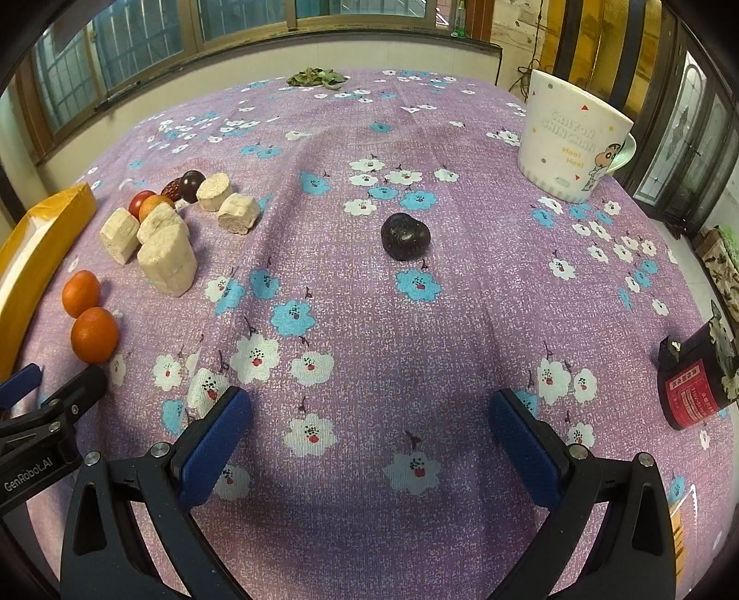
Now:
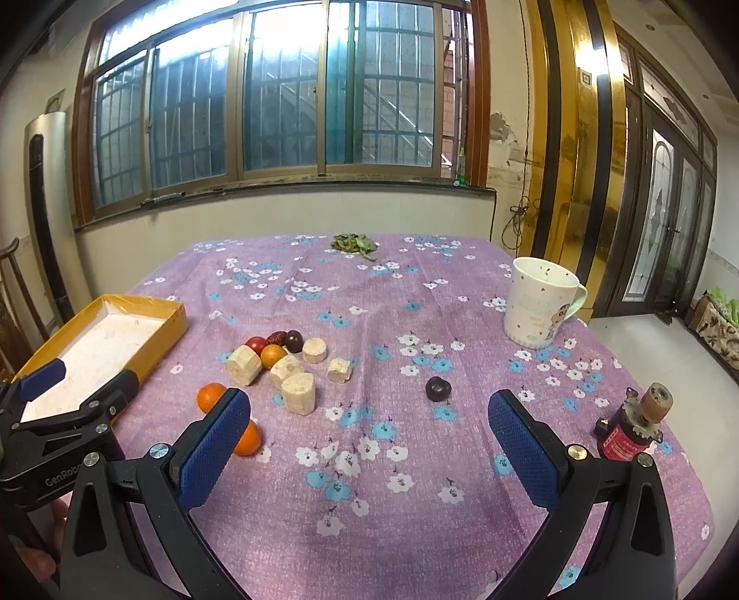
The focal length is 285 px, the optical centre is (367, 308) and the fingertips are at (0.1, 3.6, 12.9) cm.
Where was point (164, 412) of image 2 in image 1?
[52, 327]
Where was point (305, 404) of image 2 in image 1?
[169, 279]
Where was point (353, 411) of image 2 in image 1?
[234, 285]
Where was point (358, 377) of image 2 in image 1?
[262, 222]
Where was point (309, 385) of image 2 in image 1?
[168, 244]
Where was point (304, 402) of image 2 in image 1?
[165, 275]
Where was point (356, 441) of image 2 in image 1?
[229, 348]
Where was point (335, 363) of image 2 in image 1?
[227, 202]
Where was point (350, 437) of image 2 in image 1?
[217, 339]
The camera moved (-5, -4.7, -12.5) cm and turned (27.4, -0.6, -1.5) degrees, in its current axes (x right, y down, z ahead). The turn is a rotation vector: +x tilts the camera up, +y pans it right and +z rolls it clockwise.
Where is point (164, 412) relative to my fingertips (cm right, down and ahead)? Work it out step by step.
Same point in image 1: (52, 327)
Lens distortion: too large to triangulate
Depth ≈ 23.2 cm
Right of the camera ≈ -21.7 cm
Down from the camera ≈ 11.2 cm
From the fingertips = (right, down, depth) - fingertips = (-21.7, 11.2, 23.2) - (0.1, 3.6, 12.9) = (-21.8, 7.6, 10.3) cm
Between the fingers? no
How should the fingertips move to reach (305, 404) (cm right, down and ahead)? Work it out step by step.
Same point in image 1: (169, 279)
Lens distortion: too large to triangulate
Depth ≈ 24.7 cm
Right of the camera ≈ -5.7 cm
Down from the camera ≈ 8.9 cm
From the fingertips = (right, down, depth) - fingertips = (-5.7, 8.9, 24.7) - (0.1, 3.6, 12.9) = (-5.8, 5.3, 11.8) cm
Between the fingers? no
